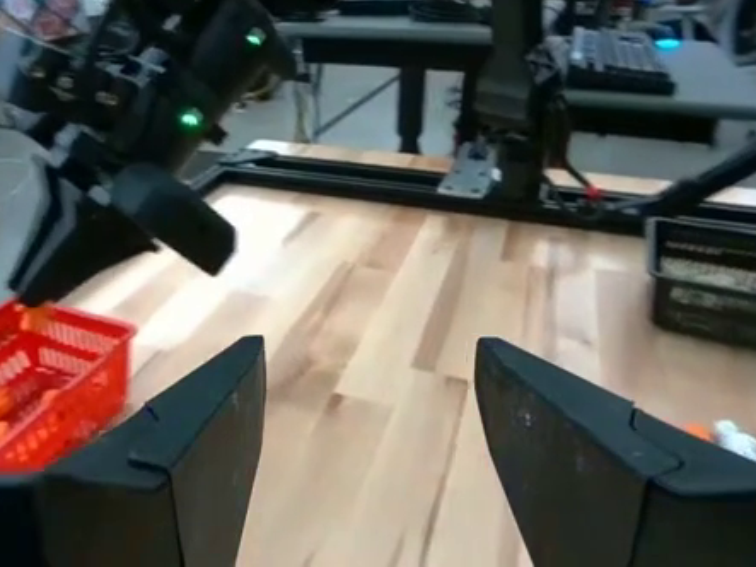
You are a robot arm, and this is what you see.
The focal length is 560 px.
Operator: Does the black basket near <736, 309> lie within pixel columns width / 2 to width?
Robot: yes
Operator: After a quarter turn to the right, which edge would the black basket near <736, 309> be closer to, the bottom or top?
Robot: bottom
